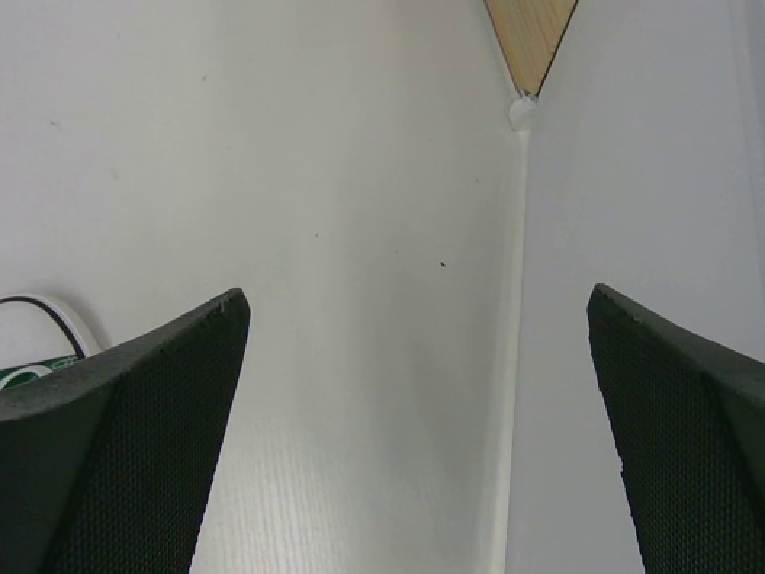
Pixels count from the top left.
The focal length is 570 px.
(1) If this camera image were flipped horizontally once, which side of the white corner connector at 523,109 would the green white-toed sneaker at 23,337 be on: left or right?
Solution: Right.
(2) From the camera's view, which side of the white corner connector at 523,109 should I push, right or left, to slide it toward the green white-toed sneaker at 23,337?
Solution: Right.
